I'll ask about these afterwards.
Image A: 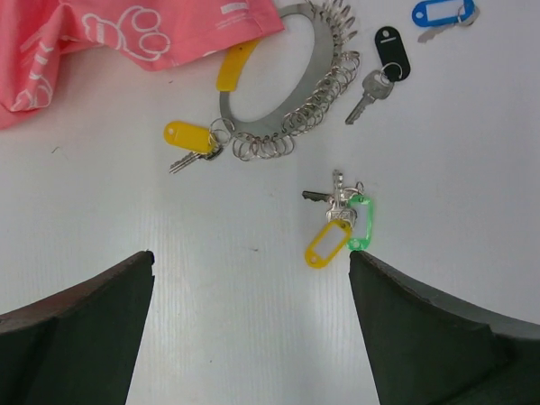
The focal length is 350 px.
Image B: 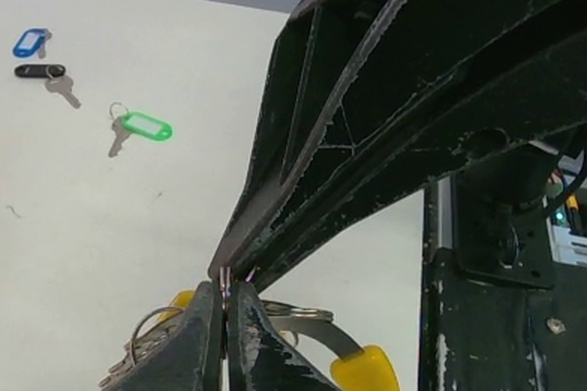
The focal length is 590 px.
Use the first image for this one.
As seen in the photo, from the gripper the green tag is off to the right.
